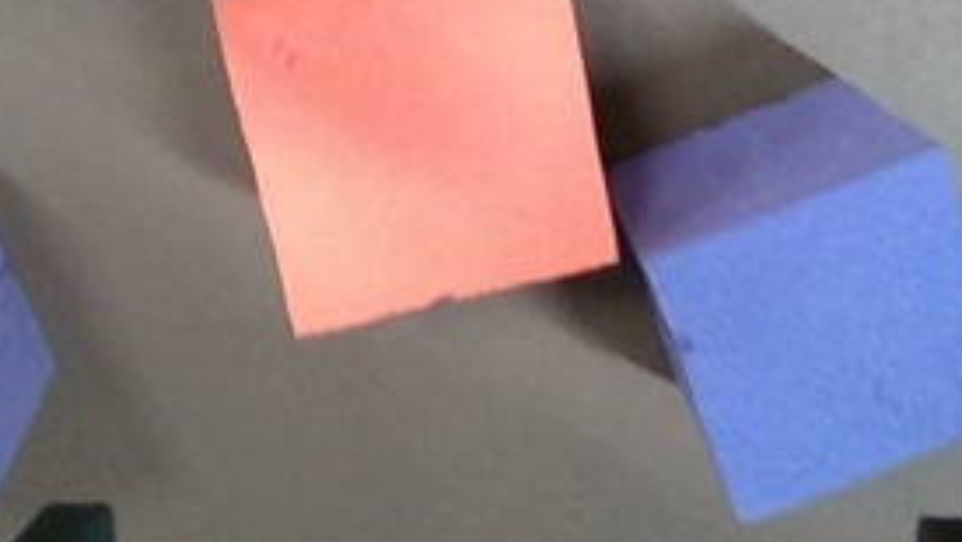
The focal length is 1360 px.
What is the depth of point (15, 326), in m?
0.281
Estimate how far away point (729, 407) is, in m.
0.254
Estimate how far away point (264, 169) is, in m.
0.231
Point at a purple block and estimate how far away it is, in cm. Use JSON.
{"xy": [795, 232], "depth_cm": 24.9}
